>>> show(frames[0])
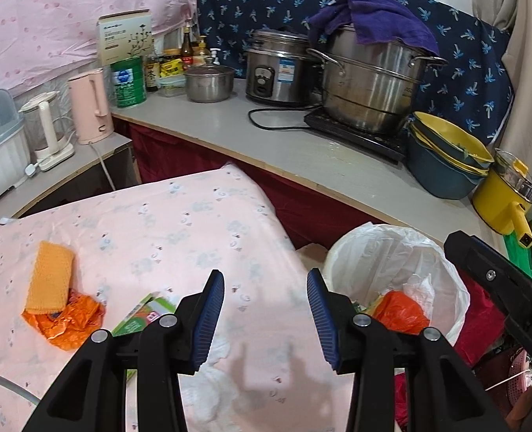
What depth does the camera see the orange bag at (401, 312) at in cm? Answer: 32.7 centimeters
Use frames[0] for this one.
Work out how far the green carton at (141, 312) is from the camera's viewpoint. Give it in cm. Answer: 24.3 centimeters
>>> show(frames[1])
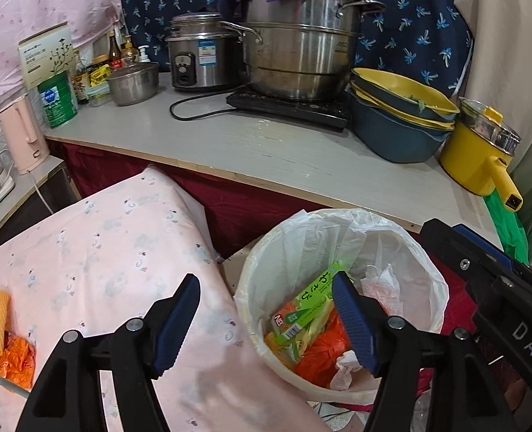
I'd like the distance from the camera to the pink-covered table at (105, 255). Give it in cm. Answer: 28.3 centimeters
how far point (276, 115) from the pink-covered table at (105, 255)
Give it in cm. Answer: 45.4 centimeters
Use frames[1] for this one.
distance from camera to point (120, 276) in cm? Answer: 26.4 centimeters
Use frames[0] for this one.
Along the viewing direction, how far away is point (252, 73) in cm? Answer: 69.3 centimeters
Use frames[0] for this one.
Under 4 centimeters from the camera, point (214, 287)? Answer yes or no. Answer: No
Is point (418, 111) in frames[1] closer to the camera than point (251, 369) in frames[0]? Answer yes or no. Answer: No
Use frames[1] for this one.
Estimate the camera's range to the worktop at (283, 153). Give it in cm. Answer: 41.4 centimeters
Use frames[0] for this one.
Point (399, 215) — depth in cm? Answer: 39.7 centimeters
